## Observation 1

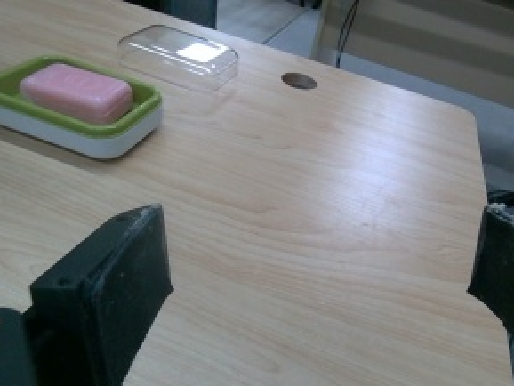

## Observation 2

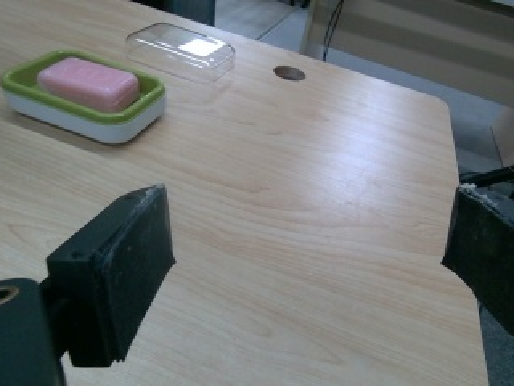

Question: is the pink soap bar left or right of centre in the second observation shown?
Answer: Left.

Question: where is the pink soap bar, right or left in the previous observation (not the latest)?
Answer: Left.

